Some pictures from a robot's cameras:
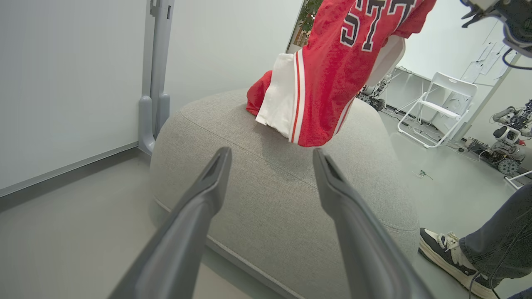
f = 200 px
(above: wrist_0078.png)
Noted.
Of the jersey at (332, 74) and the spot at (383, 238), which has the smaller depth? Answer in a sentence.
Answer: Of the jersey at (332, 74) and the spot at (383, 238), nearest the camera position is the spot at (383, 238).
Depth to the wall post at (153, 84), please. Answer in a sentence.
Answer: The wall post at (153, 84) has a depth from the camera of 62.1 centimetres.
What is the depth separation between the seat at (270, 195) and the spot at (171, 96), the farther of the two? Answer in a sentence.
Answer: Relative to the camera, the spot at (171, 96) is deeper than the seat at (270, 195) by 36.6 centimetres.
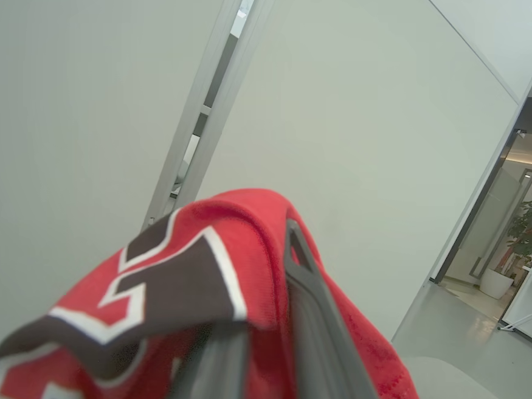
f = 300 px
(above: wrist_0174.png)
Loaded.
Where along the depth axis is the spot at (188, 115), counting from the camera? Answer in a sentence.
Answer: Looking through the camera, the spot at (188, 115) is about 60.0 centimetres away.
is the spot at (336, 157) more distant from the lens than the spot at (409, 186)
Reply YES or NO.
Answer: NO
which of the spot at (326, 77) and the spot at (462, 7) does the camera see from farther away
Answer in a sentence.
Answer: Looking at the spot at (326, 77) and the spot at (462, 7), the one further back is the spot at (462, 7).
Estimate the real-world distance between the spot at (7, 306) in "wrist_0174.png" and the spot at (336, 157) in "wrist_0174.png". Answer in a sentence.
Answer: The 3D distance between the spot at (7, 306) in "wrist_0174.png" and the spot at (336, 157) in "wrist_0174.png" comes to 80.0 centimetres.
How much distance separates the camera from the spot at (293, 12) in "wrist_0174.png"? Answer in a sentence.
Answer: The spot at (293, 12) in "wrist_0174.png" lies at roughly 61.0 centimetres from the camera.
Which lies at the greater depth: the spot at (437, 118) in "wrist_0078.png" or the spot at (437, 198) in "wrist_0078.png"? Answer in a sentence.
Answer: Of the pair the spot at (437, 118) in "wrist_0078.png" and the spot at (437, 198) in "wrist_0078.png", the one farther out is the spot at (437, 118) in "wrist_0078.png".
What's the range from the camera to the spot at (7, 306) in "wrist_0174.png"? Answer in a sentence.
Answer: The distance from the camera to the spot at (7, 306) in "wrist_0174.png" is 56.4 centimetres.
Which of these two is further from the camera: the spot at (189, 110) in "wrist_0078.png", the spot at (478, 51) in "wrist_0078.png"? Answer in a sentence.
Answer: Of the pair the spot at (189, 110) in "wrist_0078.png" and the spot at (478, 51) in "wrist_0078.png", the one farther out is the spot at (478, 51) in "wrist_0078.png".
